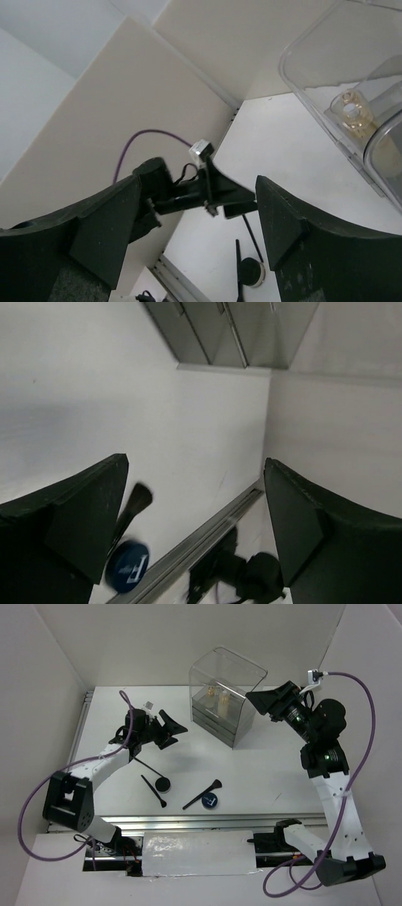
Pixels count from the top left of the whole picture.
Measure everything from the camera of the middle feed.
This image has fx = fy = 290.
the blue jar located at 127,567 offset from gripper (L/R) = left by 8.9 cm
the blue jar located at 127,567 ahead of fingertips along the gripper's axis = 0.9 cm
